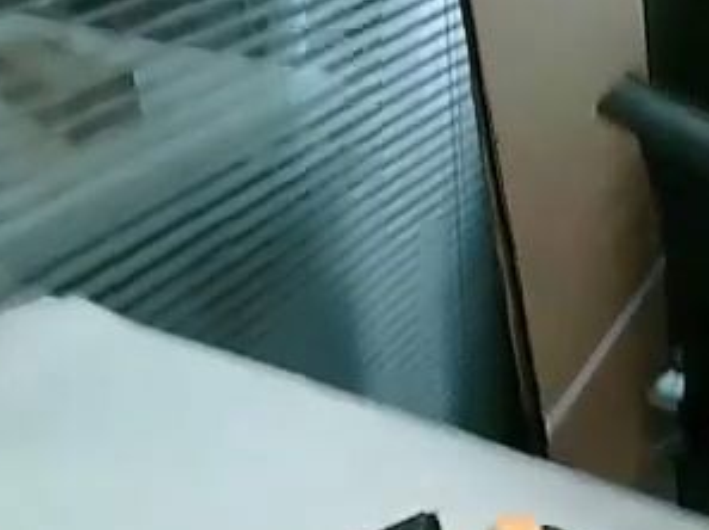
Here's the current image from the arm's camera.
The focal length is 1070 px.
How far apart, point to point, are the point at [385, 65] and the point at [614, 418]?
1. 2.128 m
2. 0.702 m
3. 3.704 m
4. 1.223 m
2
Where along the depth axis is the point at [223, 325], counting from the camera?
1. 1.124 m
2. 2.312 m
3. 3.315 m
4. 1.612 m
1
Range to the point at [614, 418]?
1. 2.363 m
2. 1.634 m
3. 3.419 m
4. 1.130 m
2
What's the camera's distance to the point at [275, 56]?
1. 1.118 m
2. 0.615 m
1
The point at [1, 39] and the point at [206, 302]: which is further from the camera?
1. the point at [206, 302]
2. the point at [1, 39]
1
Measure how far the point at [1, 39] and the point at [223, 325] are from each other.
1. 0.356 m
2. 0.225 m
1
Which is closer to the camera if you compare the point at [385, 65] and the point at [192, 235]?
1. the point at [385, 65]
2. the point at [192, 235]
2
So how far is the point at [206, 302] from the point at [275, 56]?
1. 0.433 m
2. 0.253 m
2
